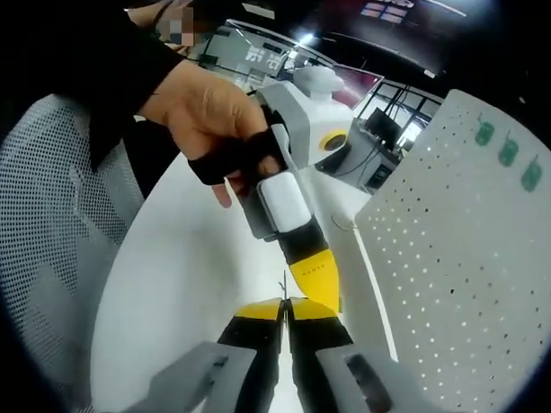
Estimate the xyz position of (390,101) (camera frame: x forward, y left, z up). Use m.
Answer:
(3.650, -2.902, 2.723)

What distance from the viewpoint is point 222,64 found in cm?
432.1

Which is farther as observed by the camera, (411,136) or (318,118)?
(411,136)

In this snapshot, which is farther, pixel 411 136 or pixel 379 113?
pixel 411 136

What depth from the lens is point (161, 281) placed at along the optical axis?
0.525ft

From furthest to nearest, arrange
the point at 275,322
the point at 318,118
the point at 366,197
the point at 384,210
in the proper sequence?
the point at 366,197, the point at 384,210, the point at 318,118, the point at 275,322

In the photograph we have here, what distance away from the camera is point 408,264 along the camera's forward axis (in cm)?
23.0

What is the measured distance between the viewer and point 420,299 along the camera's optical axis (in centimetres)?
18.7

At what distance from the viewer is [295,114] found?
0.120 metres

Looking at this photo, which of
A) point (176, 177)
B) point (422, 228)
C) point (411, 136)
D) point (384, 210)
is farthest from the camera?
point (411, 136)

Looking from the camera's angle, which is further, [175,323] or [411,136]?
[411,136]

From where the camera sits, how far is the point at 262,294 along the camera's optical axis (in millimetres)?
202

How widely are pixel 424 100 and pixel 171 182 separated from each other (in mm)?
4769

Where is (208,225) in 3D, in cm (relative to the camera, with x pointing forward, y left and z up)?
(23.9, 8.9, -2.5)

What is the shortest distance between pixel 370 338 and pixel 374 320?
1.36 inches

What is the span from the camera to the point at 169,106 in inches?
4.74

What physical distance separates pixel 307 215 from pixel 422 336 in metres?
0.256

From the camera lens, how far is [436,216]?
205 mm

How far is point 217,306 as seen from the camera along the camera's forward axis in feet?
0.557

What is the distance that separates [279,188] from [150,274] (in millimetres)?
165

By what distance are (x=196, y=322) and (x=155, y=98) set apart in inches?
7.95

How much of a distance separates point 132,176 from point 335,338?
0.273 m

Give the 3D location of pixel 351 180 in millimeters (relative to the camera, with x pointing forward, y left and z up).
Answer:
(2297, -968, 332)
